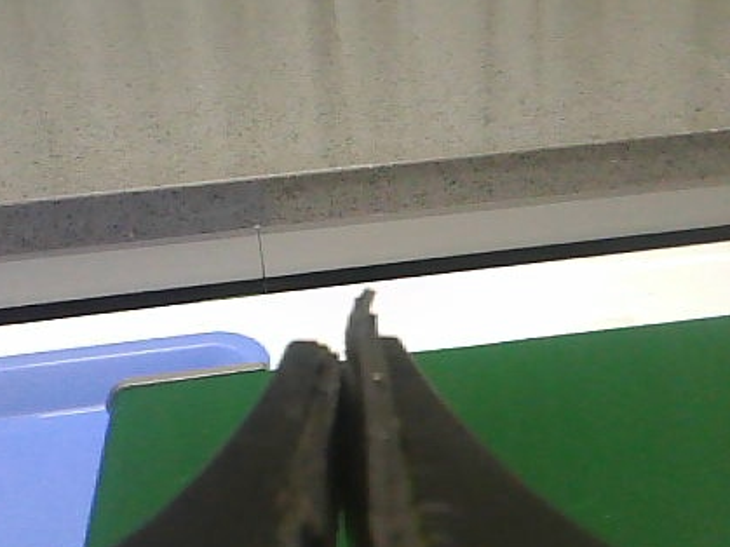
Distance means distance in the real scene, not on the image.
Operator: Any idea how far pixel 513,434 is from pixel 514,344? Tell me briefly.
Robot: Estimated: 0.065 m.
Operator: Check whether the distance from the camera to pixel 399,152 exceeds 0.9 m.
Robot: Nope.
Operator: Which sits closer to the camera, pixel 692,286 or pixel 513,434, in this frame? Answer in a sentence.
Robot: Pixel 513,434 is nearer.
Operator: Distance of pixel 493,418 relative to pixel 18,539? Tell me briefly.
Robot: Looks like 0.247 m.
Operator: Which one is deeper in the image, pixel 23,446 or pixel 493,418? Answer in a sentence.
Robot: It would be pixel 23,446.
Operator: Pixel 18,539 is how far from the camera? Answer in a sentence.
Robot: Its depth is about 0.443 m.
Operator: Estimate the camera's range to pixel 514,344. Answer in a sentence.
Robot: It's about 0.448 m away.
